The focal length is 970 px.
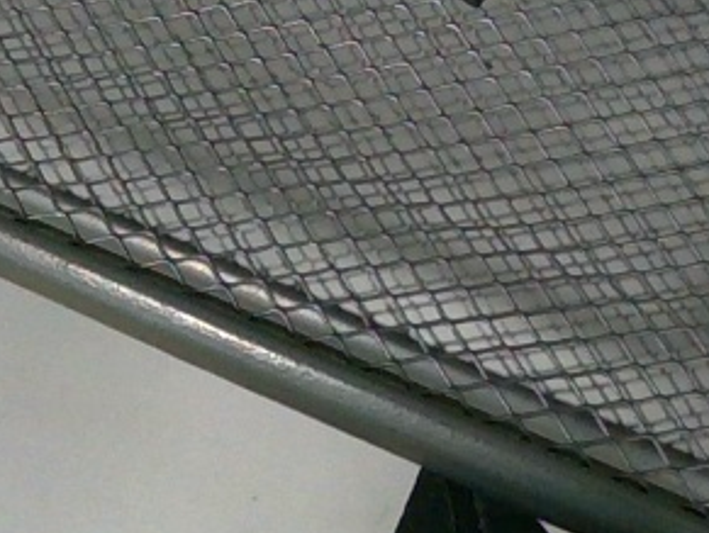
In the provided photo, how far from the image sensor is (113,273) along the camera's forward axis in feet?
0.30

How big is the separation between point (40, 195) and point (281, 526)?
10.9cm

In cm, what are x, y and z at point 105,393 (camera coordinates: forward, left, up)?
(19.6, 5.0, -2.6)

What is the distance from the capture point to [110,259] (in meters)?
0.09

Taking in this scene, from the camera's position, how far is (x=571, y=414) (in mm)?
94

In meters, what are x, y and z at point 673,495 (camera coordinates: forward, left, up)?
(0.088, -0.029, -0.021)

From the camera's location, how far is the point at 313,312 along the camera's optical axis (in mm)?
95

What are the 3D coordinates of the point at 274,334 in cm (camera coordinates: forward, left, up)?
(9.0, 0.7, -0.6)

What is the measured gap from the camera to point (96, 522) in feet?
0.63

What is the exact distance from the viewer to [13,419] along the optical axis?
0.647ft

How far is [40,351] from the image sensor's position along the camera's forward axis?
0.20 metres

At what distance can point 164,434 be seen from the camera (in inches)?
7.64

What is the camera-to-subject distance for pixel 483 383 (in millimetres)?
94
